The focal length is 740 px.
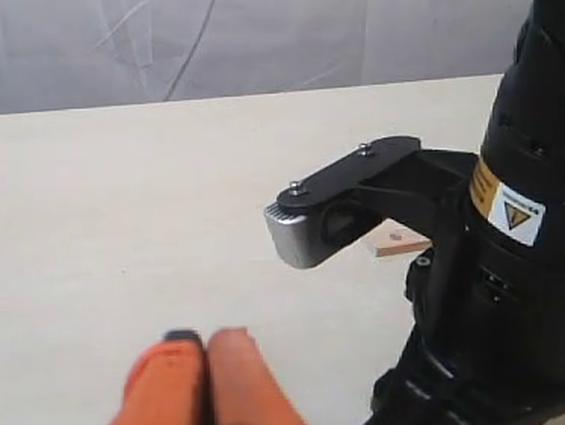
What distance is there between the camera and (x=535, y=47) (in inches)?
8.27

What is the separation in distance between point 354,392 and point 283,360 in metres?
0.041

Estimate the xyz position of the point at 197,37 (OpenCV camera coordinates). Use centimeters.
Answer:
(-9.5, -19.6, 81.7)

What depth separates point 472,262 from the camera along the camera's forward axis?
254 millimetres

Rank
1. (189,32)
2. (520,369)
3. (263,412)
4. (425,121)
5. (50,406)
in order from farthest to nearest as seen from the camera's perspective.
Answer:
(189,32) → (425,121) → (50,406) → (520,369) → (263,412)

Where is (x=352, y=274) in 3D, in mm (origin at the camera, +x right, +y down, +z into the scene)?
(44, 39, 483)

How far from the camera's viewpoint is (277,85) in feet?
2.882

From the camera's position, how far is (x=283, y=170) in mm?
598

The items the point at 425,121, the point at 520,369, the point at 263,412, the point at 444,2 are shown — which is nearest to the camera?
the point at 263,412

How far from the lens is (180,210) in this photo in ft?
1.757

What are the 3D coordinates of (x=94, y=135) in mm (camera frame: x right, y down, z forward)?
(-163, -67, 632)

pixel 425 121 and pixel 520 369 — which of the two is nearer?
pixel 520 369

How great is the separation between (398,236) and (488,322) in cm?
25.7

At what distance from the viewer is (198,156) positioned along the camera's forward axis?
2.003 feet

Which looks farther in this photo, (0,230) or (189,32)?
(189,32)

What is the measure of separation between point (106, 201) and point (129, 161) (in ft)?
0.218

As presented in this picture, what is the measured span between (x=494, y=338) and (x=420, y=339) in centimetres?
3.4

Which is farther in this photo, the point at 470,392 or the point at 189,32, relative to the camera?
the point at 189,32

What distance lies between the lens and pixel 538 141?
21.8 centimetres

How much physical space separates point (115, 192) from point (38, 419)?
0.222 meters

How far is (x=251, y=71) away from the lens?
2.819 ft

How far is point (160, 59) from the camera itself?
821 mm

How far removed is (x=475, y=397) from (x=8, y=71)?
672 millimetres
